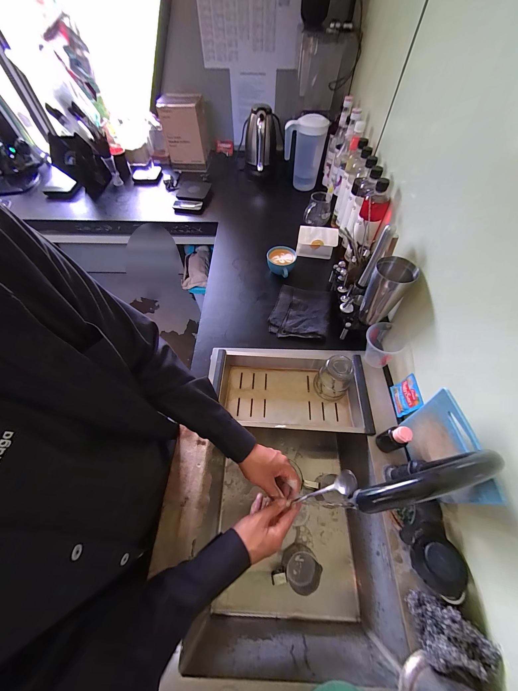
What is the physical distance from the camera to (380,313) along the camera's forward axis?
0.602 metres

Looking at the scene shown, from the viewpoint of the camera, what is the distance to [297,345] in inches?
26.64

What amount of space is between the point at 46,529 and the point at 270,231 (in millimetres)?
1156

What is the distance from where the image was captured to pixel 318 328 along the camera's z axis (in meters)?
0.683

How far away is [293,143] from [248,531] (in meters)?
1.302

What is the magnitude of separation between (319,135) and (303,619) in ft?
4.921

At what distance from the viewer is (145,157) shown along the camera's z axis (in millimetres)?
1194

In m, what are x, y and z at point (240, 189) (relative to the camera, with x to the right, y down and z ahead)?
(-0.091, -0.768, 1.195)

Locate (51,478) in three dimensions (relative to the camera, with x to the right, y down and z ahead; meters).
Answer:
(-0.183, 0.118, 0.215)

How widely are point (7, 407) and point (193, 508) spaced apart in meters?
0.400

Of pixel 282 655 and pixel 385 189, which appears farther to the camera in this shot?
pixel 385 189

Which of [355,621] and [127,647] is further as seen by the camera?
[355,621]

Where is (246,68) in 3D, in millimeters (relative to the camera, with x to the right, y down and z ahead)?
(-52, -1179, 1034)

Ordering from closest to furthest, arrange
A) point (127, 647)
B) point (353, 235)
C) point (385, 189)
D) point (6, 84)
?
point (127, 647) < point (385, 189) < point (353, 235) < point (6, 84)

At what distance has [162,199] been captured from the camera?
1.156 m

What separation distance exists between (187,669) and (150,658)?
198 mm

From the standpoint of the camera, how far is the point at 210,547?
1.185 ft

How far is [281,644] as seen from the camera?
0.445 metres

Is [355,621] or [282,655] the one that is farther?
[355,621]

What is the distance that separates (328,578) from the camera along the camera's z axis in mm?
564

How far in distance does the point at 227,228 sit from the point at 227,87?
2.045ft

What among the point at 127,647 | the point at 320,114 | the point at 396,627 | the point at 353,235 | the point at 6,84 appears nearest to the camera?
the point at 127,647

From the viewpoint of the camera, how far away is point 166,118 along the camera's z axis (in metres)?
1.029
